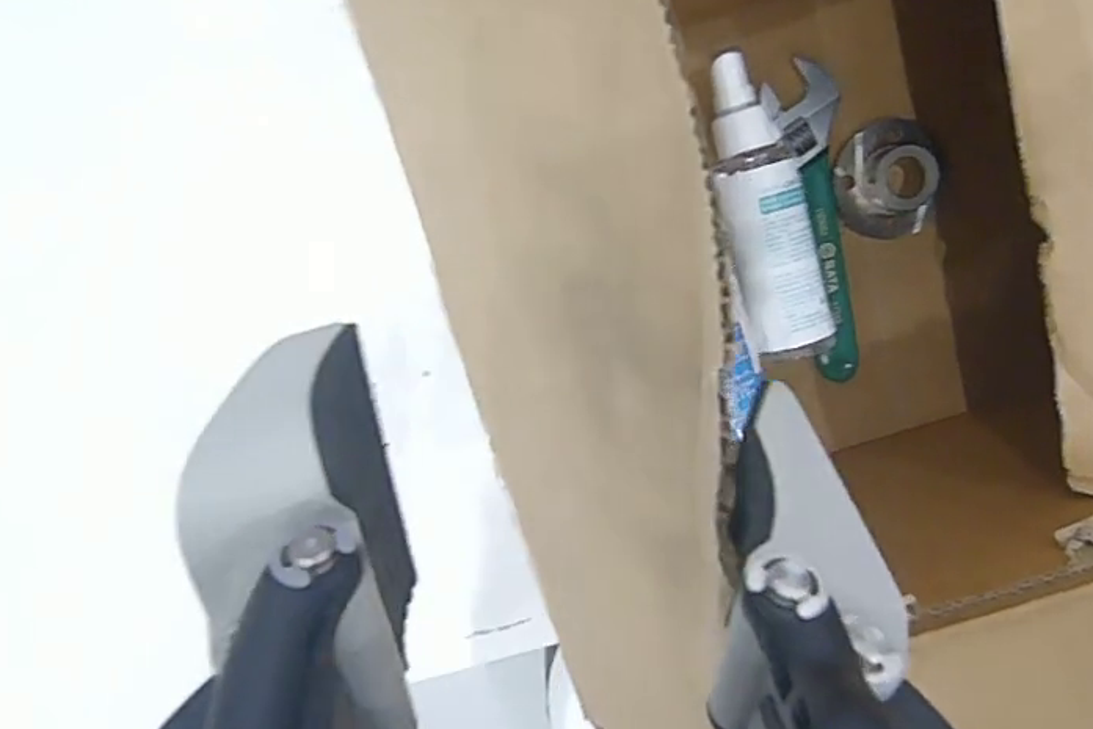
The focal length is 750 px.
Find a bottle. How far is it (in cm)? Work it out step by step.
Position in the image: (755, 176)
Endpoints: (726, 52), (799, 355)
Size in the image = √((799 − 726)² + (355 − 52)²) = 312 px
Actual size ≈ 13.6 cm
Depth = focal length × actual size / size in the image = 750 × 13.6 / 312 = 32.7 cm
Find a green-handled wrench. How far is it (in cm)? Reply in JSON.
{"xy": [805, 124], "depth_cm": 33.6}
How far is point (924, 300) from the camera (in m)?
0.365
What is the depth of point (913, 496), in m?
0.306
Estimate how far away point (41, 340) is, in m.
0.343
